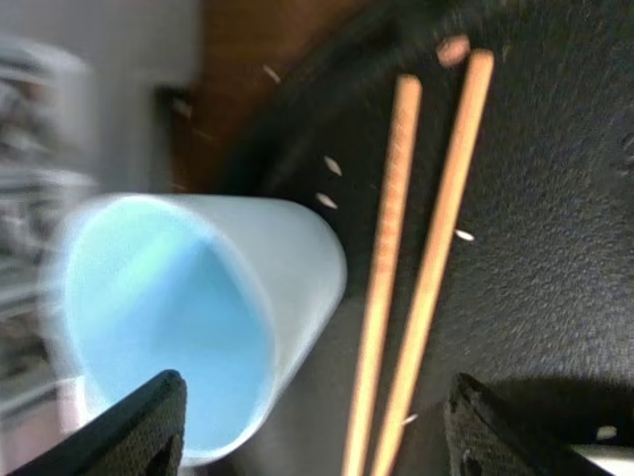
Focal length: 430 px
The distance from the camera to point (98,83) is 15.5 centimetres.
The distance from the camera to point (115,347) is 14.2 centimetres.
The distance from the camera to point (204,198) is 12.5 centimetres.
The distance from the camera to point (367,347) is 18.1 centimetres.
